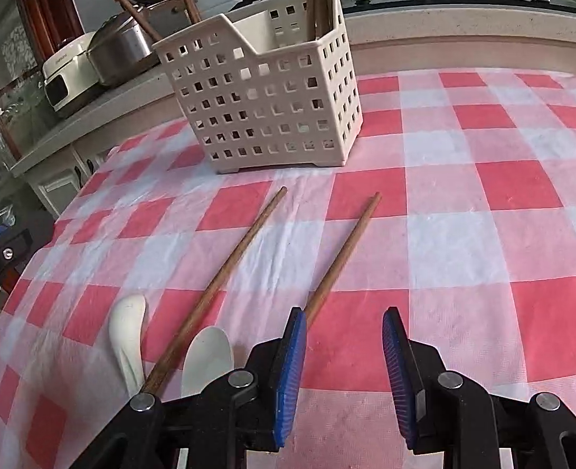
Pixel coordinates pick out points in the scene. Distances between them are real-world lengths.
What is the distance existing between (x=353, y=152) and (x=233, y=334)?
18.6 centimetres

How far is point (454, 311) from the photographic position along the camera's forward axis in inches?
5.67

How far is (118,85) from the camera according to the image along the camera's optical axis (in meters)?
0.76

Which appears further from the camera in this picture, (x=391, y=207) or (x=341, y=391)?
(x=391, y=207)

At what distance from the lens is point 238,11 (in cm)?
26.2

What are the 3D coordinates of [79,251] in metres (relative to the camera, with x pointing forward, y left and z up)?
(0.326, 0.247, -0.018)

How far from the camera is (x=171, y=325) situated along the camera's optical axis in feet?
0.66

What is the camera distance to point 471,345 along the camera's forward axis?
12.8 centimetres

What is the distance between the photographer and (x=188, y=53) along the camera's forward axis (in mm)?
231

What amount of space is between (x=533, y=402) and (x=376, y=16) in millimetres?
437

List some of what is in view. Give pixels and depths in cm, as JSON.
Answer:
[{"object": "bench", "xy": [525, 185], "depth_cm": 18.4}, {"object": "white perforated basket", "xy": [266, 101], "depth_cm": 24.2}]

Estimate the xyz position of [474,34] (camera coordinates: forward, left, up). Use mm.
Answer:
(316, -231, 267)

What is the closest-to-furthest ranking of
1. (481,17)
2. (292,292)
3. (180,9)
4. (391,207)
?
(292,292) < (391,207) < (481,17) < (180,9)

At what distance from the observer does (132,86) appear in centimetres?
53.8

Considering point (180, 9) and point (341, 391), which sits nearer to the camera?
point (341, 391)

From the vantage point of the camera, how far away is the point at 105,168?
1.679 ft

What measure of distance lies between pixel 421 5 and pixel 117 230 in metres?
0.50

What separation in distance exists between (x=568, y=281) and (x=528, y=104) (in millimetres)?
238
